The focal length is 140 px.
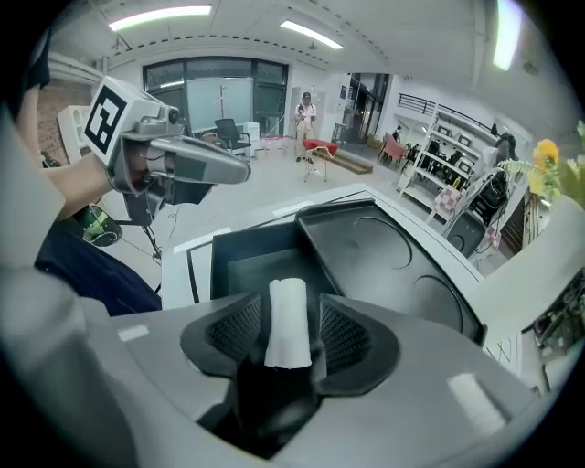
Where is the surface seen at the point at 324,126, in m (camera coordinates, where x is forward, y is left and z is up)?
(3.507, -0.958, 3.088)

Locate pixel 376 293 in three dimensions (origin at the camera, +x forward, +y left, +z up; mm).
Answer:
(102, -73, -56)

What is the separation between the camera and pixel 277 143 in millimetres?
3187

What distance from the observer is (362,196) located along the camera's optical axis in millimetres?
387

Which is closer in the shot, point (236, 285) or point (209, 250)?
point (236, 285)

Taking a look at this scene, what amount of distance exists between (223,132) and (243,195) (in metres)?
1.681

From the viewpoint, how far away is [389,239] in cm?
15.0

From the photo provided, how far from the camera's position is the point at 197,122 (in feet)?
7.943

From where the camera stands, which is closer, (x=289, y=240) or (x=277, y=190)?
(x=289, y=240)

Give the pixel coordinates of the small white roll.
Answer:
(290, 323)

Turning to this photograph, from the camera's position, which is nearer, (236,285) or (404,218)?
(236,285)

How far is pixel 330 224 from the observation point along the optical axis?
0.161 m

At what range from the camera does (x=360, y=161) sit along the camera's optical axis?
10.744 feet

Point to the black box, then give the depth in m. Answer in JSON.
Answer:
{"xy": [249, 266], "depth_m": 0.181}

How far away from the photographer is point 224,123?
2281mm

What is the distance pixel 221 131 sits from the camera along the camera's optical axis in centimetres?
228.5

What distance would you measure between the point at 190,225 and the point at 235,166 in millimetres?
1786

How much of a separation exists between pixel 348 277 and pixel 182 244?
25.9 cm

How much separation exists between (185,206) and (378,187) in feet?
11.552
